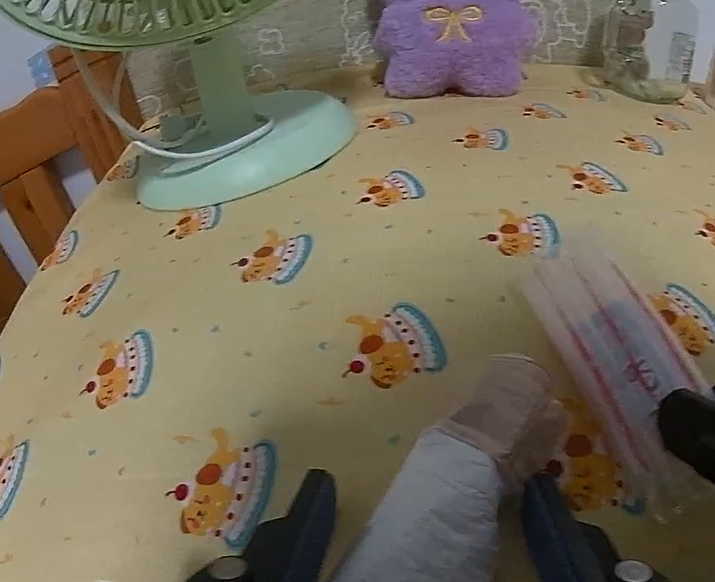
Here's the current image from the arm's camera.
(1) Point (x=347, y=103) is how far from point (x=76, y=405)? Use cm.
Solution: It's about 32.6 centimetres.
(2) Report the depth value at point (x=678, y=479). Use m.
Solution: It's roughly 0.101 metres from the lens.
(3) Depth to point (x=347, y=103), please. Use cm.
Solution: It's roughly 39.1 centimetres from the lens.
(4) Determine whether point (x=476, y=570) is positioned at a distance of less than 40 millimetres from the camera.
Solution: no
